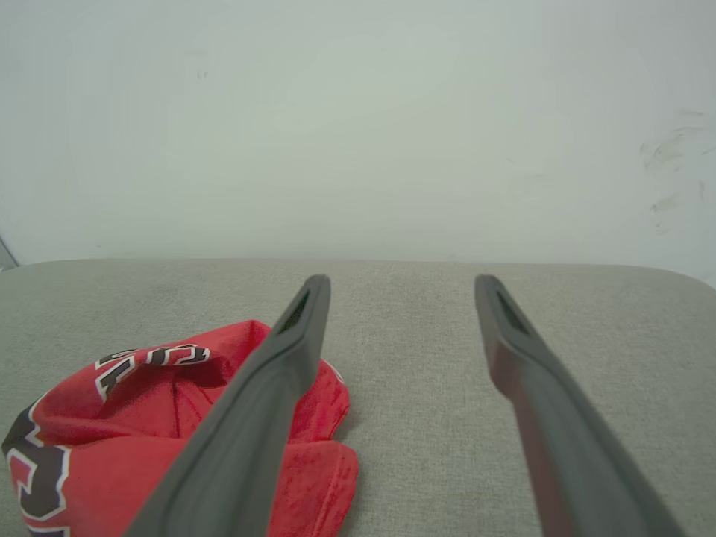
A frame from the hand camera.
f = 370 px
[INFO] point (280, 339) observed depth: 8.4 cm
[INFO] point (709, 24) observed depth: 41.4 cm
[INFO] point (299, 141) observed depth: 62.6 cm
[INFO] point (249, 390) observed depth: 7.3 cm
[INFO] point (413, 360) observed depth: 33.0 cm
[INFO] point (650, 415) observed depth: 25.6 cm
